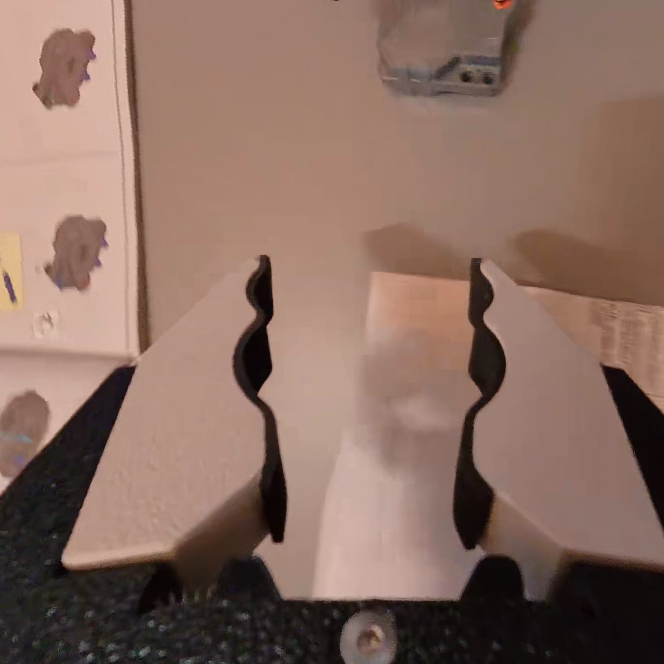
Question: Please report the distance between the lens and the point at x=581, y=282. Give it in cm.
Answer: 18.6 centimetres

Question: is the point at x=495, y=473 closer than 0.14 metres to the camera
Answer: yep

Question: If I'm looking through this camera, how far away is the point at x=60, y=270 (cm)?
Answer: 25.3 centimetres

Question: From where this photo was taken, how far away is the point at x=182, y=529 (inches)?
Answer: 2.7 inches

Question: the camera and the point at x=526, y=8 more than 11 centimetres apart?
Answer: yep

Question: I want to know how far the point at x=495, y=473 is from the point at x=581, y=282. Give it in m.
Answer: 0.144 metres

